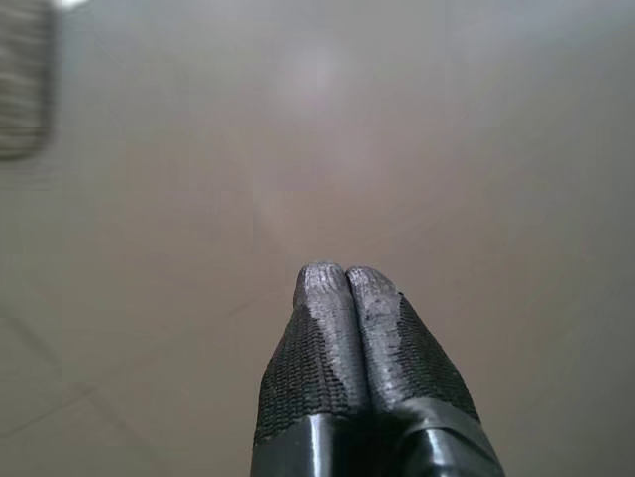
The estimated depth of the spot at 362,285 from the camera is 79 mm.
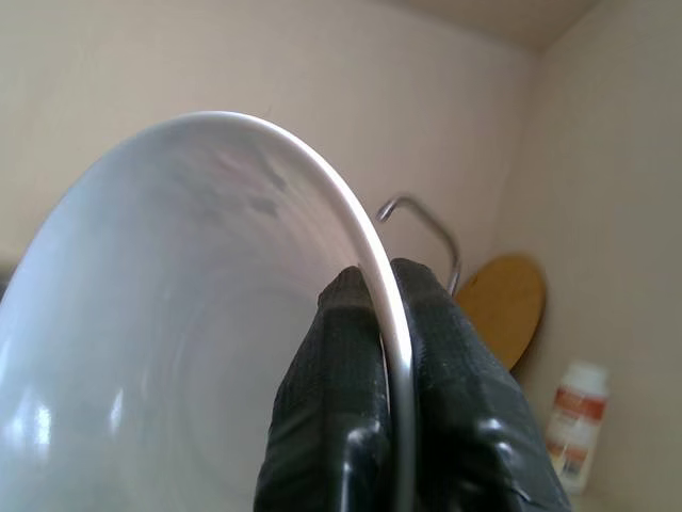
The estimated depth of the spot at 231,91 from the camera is 907 mm.
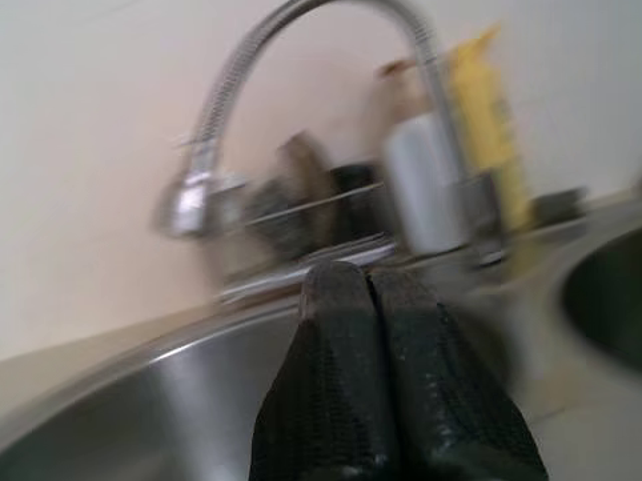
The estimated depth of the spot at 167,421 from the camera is 496 mm.
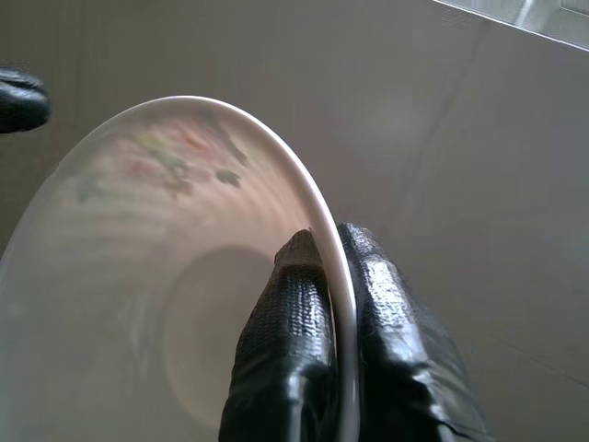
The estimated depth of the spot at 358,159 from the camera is 346 mm.
